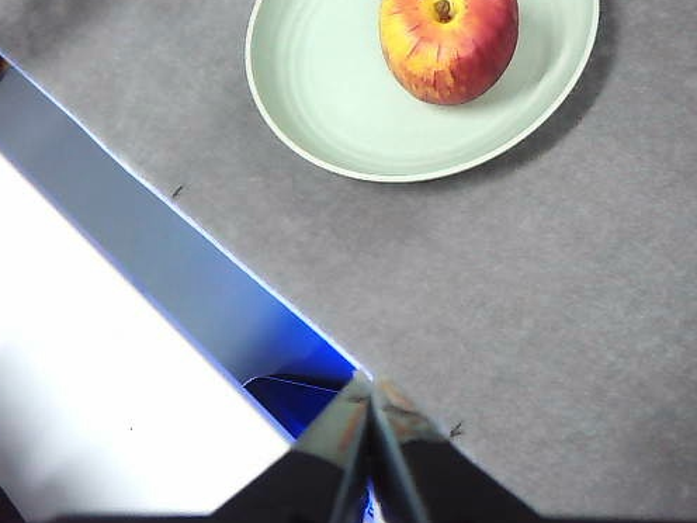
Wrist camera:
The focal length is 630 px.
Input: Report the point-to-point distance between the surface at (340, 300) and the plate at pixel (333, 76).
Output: 143 mm
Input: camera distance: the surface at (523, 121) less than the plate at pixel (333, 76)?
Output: Yes
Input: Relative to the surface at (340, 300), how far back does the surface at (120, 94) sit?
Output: 87 mm
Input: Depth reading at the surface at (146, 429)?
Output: 346 mm
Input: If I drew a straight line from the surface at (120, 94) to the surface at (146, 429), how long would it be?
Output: 223 mm
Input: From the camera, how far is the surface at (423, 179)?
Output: 355 mm
